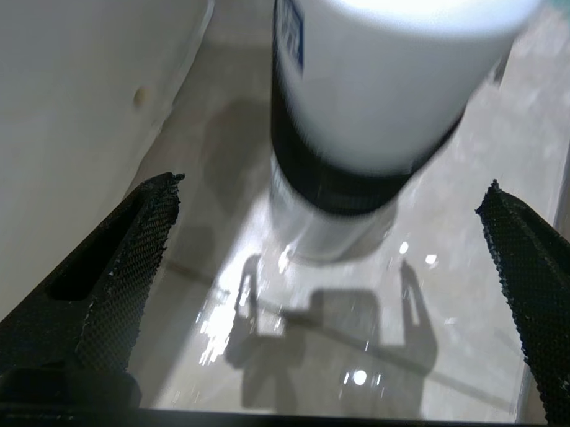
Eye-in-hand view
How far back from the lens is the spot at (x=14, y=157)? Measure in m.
Estimated at 0.186 metres.

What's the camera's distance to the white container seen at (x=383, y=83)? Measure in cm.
The white container seen at (x=383, y=83) sits about 9.3 centimetres away.

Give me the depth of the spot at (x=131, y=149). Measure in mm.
Roughly 280 millimetres.

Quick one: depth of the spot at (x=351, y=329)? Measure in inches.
I'd estimate 10.8 inches.

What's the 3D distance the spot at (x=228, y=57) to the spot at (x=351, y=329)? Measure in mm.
Close to 226 millimetres.

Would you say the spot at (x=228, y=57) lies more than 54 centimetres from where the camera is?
no

